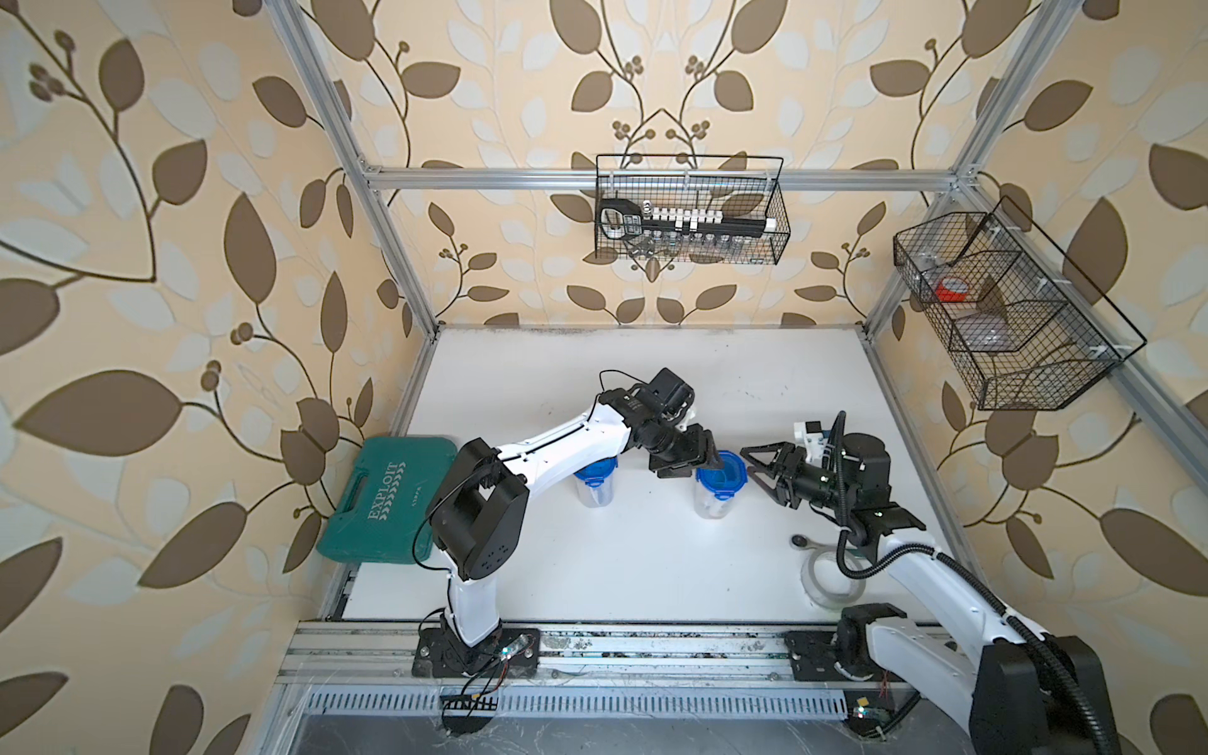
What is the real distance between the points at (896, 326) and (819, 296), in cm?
21.0
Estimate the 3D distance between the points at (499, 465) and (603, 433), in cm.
13.6
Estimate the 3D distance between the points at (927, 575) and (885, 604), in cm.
20.5
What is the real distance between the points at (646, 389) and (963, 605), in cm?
43.9
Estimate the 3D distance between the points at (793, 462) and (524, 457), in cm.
43.7
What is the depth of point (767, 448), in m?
0.771
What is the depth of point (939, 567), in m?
0.525
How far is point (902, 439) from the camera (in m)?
1.018
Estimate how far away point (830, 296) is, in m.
1.186
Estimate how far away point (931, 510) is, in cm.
91.6
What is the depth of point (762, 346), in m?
1.187
